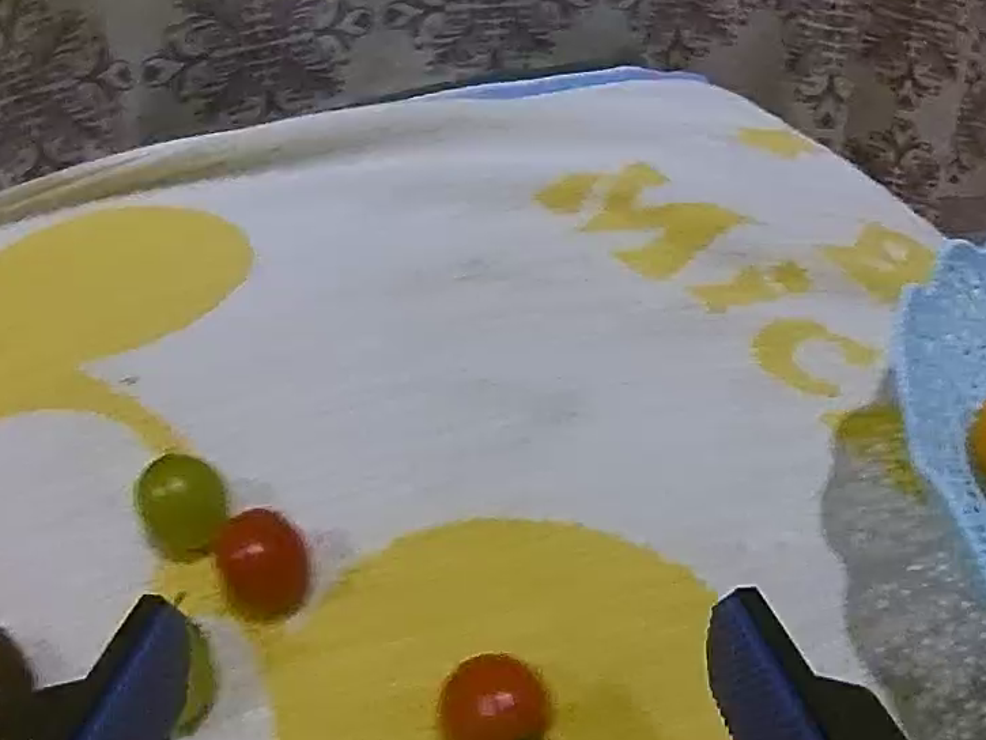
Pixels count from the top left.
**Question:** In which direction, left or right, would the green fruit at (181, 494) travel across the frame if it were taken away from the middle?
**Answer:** left

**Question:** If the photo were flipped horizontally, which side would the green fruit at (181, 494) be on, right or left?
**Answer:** right

